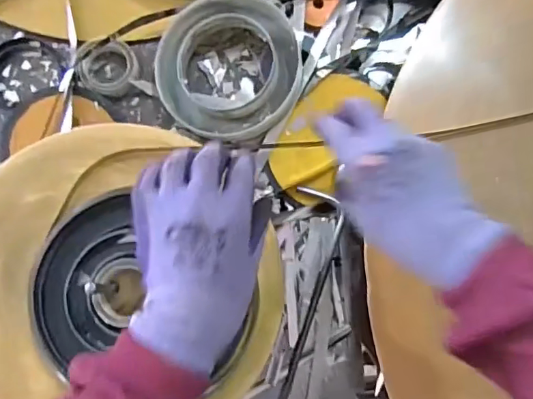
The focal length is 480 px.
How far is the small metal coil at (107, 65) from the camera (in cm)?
48.6
